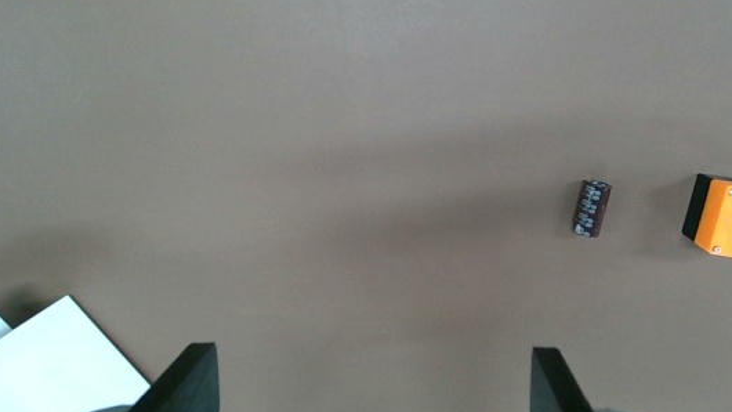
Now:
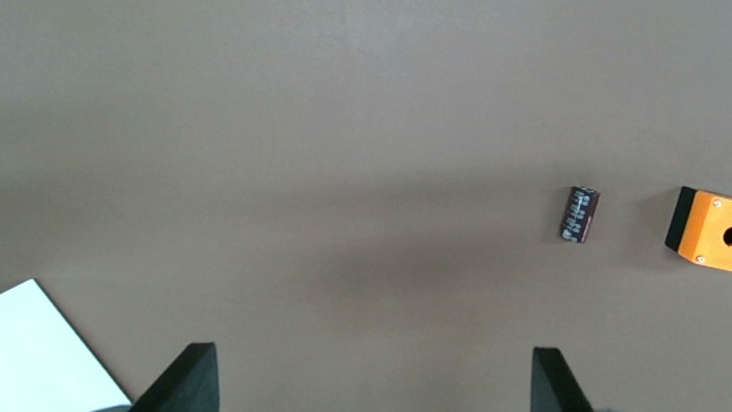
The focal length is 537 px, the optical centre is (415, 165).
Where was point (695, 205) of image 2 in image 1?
[710, 194]
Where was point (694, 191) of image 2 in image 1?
[709, 179]
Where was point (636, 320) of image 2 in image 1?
[654, 309]
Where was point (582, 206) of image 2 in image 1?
[593, 201]
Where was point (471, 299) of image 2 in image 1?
[487, 295]
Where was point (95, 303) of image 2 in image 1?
[128, 314]
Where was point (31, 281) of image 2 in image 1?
[66, 297]
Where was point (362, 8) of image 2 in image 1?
[360, 15]
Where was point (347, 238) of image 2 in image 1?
[361, 242]
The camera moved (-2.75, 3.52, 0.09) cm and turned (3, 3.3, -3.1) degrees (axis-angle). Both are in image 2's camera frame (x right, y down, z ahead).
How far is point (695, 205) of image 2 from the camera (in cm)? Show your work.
Match in image 1: (710, 194)
Lens distortion: small
With the camera's turn undone = (710, 194) rotated by (-3, -3.3, 3.1) degrees = (670, 236)
Disparity in y = 236 − 205 = 31 px
Pixels from centre = 236 − 165 = 71 px
Depth = (focal length × move down − pixels from centre × move ahead) / disparity = (537 × 3.52 − 71 × 0.09) / 31 = (1890.24 − 6.39) / 31 = 1883.85 / 31 = 60.8 cm
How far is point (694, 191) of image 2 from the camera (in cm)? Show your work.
Match in image 1: (709, 179)
Lens distortion: small
With the camera's turn undone = (709, 179) rotated by (-3, -3.3, 3.1) degrees = (669, 221)
Disparity in y = 221 − 191 = 30 px
Pixels from centre = 221 − 165 = 56 px
Depth = (focal length × move down − pixels from centre × move ahead) / disparity = (537 × 3.52 − 56 × 0.09) / 30 = (1890.24 − 5.04) / 30 = 1885.2 / 30 = 62.8 cm
